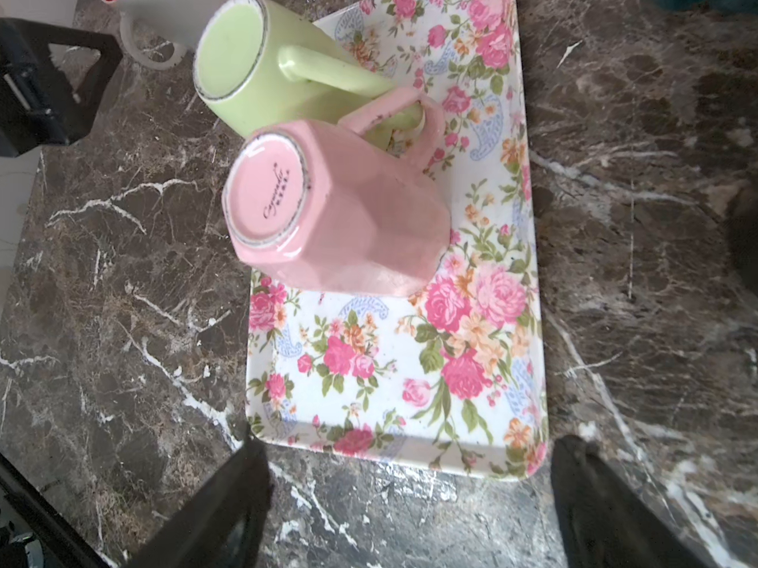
Query: Do I correct left or right to get aligned with the pale green cup? Reply in plain English.
Result: Left for the pale green cup.
Query: How far up or down in the gripper frame must the TCP shift to be aligned with the pink mug? Round it. Reply in plain English.
Result: Looks like 1 inch up.
Query: Does the pink mug appear on the right-hand side relative to the gripper?
Result: no
Query: The pink mug: how far in front of the fingers, along the direction the hand points? Round it. Reply in plain English.
Result: Roughly 3 inches ahead of the tips.
Query: How big is the gap between the gripper tips and the floral tray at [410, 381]? Round it. Reply in plain English.
Result: Approximately 6 inches.
